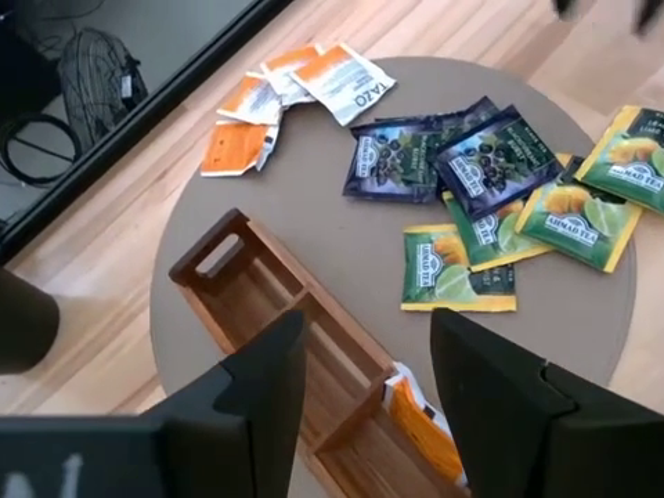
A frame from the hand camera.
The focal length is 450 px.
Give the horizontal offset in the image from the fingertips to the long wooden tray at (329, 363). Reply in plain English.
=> Approximately 1.1 cm left.
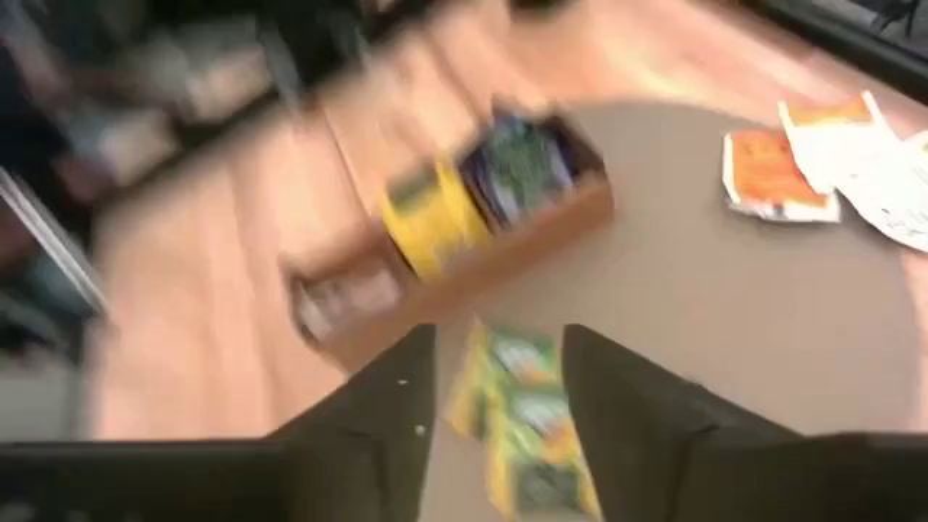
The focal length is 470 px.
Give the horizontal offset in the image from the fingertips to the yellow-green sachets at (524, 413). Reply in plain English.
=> Approximately 3.0 cm right.
